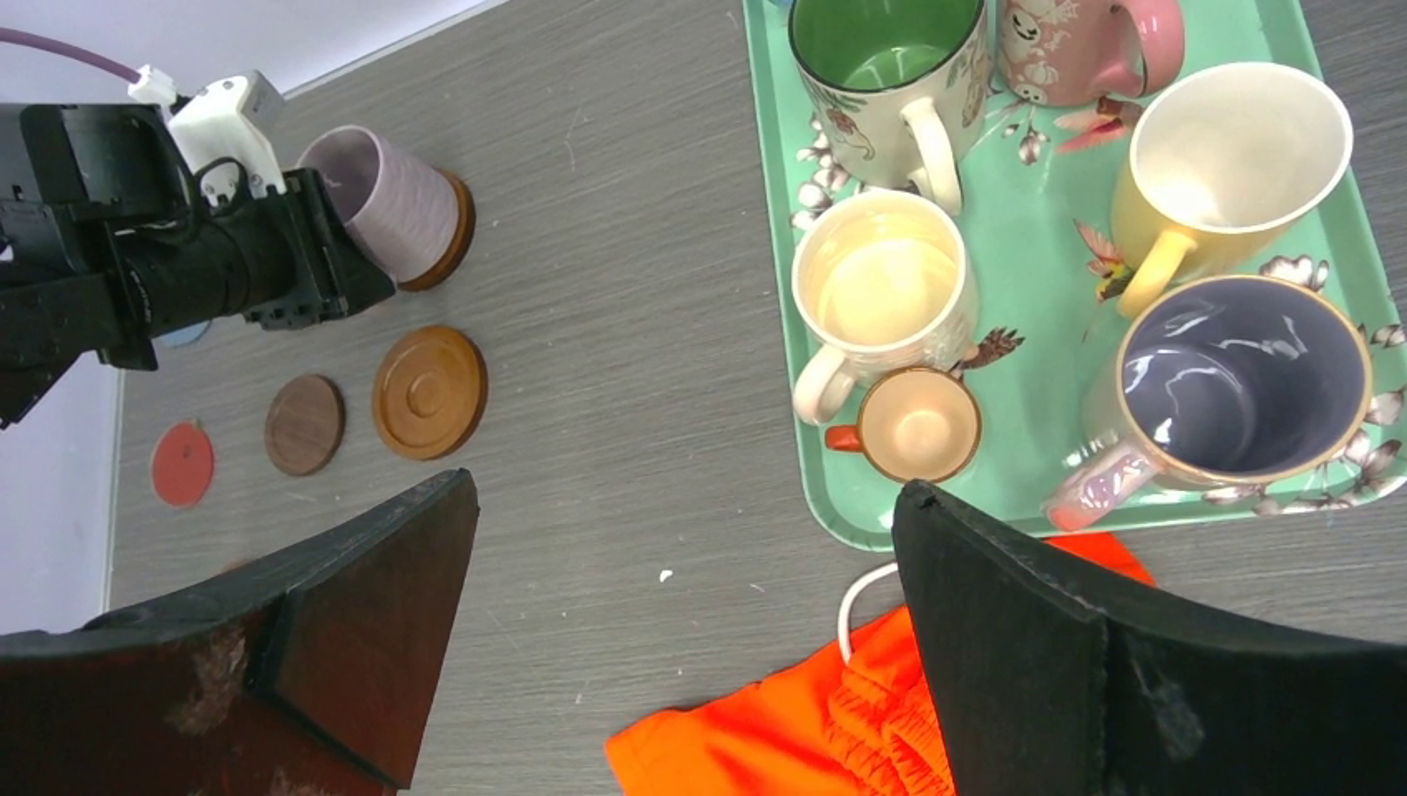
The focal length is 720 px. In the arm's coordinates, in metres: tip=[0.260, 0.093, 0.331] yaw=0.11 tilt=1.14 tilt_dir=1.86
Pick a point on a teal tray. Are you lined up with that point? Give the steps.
Teal tray: pixel (1037, 186)
Going straight down, the gripper lands at: (884, 547)
Offset right in the image ≈ 0.108 m
Offset up in the image ≈ 0.214 m
Image right, in the arm's axes = (cos(yaw), sin(yaw)) = (cos(0.11), sin(0.11)) = (0.994, 0.110)
Image up, in the arm's axes = (-sin(yaw), cos(yaw)) = (-0.110, 0.994)
Move = offset right × image right + offset up × image up = 0.108 × (0.994, 0.110) + 0.214 × (-0.110, 0.994) = (0.084, 0.225) m
Goal = tip + move = (0.260, 0.093) + (0.084, 0.225) = (0.344, 0.318) m
Distance to move = √(0.084² + 0.225²) = 0.240 m
Lined up (within 0.02 m)? 0.240 ≥ 0.02, so no
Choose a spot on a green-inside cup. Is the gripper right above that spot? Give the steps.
Green-inside cup: pixel (866, 42)
Going straight down, the gripper lands at: (884, 547)
Offset right in the image ≈ 0.017 m (measured parallel to the ground, though from here the point appears left of the landing spot)
Offset up in the image ≈ 0.311 m
Image right, in the arm's axes = (cos(yaw), sin(yaw)) = (cos(0.11), sin(0.11)) = (0.994, 0.110)
Image up, in the arm's axes = (-sin(yaw), cos(yaw)) = (-0.110, 0.994)
Move = offset right × image right + offset up × image up = 0.017 × (0.994, 0.110) + 0.311 × (-0.110, 0.994) = (-0.017, 0.311) m
Goal = tip + move = (0.260, 0.093) + (-0.017, 0.311) = (0.243, 0.404) m
Distance to move = √((-0.017)² + 0.311²) = 0.311 m
Lined up (within 0.02 m)? 0.311 ≥ 0.02, so no
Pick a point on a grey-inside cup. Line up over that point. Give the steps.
Grey-inside cup: pixel (1248, 372)
Going straight down, the gripper lands at: (884, 547)
Offset right in the image ≈ 0.188 m
Offset up in the image ≈ 0.080 m
Image right, in the arm's axes = (cos(yaw), sin(yaw)) = (cos(0.11), sin(0.11)) = (0.994, 0.110)
Image up, in the arm's axes = (-sin(yaw), cos(yaw)) = (-0.110, 0.994)
Move = offset right × image right + offset up × image up = 0.188 × (0.994, 0.110) + 0.080 × (-0.110, 0.994) = (0.178, 0.100) m
Goal = tip + move = (0.260, 0.093) + (0.178, 0.100) = (0.438, 0.193) m
Distance to move = √(0.178² + 0.100²) = 0.204 m
Lined up to begin with (within 0.02 m)? 0.204 ≥ 0.02, so no
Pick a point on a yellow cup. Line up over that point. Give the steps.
Yellow cup: pixel (1243, 136)
Going straight down, the gripper lands at: (884, 547)
Offset right in the image ≈ 0.190 m
Offset up in the image ≈ 0.185 m
Image right, in the arm's axes = (cos(yaw), sin(yaw)) = (cos(0.11), sin(0.11)) = (0.994, 0.110)
Image up, in the arm's axes = (-sin(yaw), cos(yaw)) = (-0.110, 0.994)
Move = offset right × image right + offset up × image up = 0.190 × (0.994, 0.110) + 0.185 × (-0.110, 0.994) = (0.169, 0.205) m
Goal = tip + move = (0.260, 0.093) + (0.169, 0.205) = (0.429, 0.298) m
Distance to move = √(0.169² + 0.205²) = 0.266 m
Lined up to begin with (within 0.02 m)? 0.266 ≥ 0.02, so no
